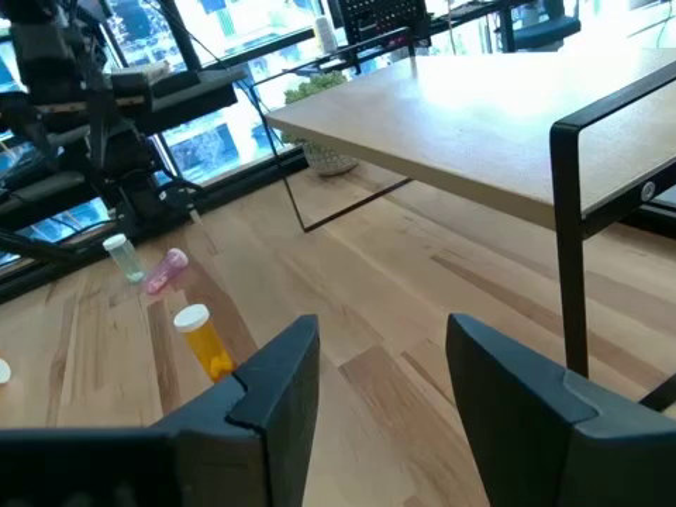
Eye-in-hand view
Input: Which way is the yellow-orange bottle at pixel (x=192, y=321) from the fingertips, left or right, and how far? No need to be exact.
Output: Left by 0.13 meters
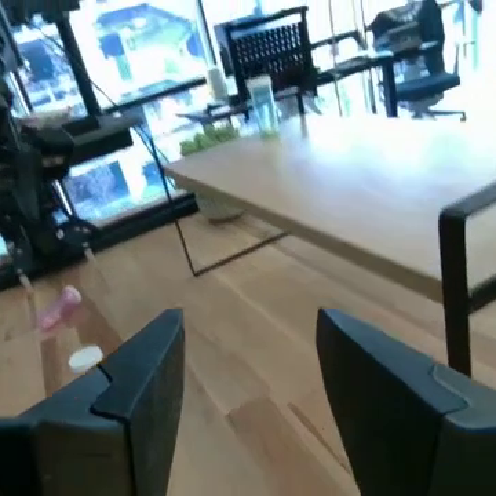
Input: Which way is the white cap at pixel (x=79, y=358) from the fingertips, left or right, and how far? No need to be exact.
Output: Left by 0.12 meters
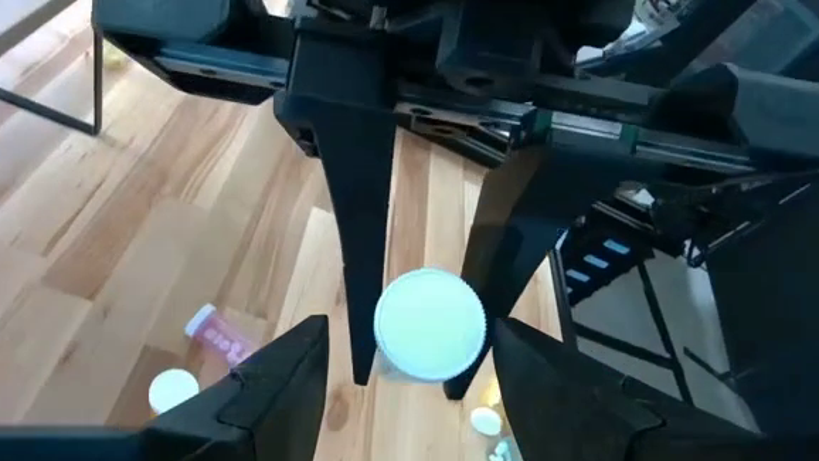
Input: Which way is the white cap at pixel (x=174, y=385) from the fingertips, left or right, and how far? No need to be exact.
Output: Left by 0.13 meters
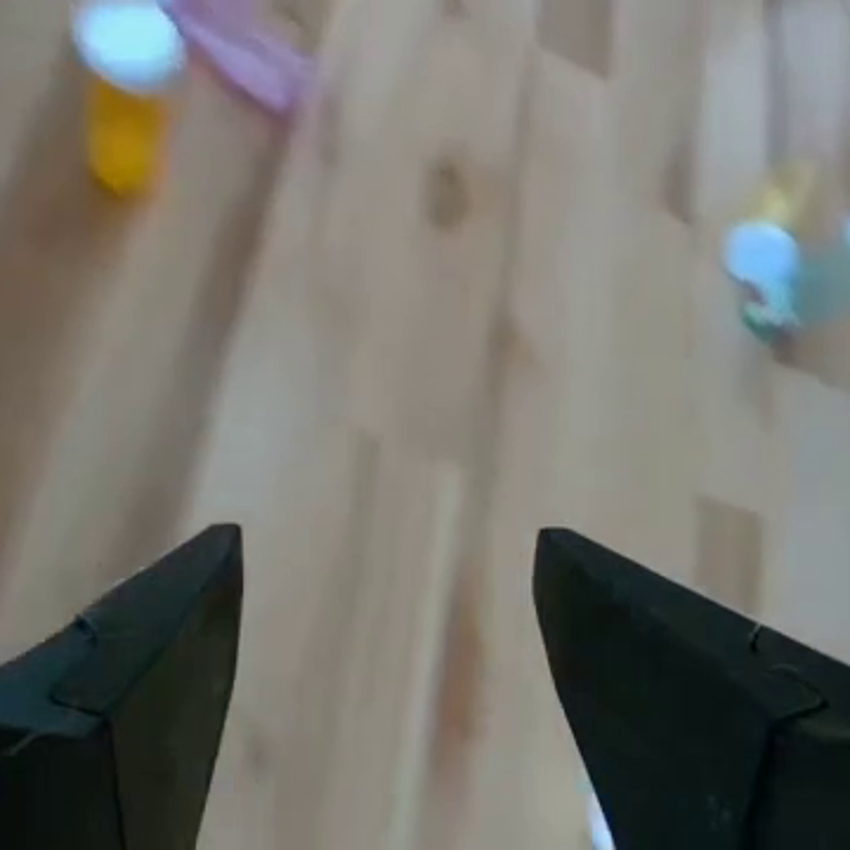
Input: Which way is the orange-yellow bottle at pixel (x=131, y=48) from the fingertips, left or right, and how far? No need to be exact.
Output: Left by 0.07 meters
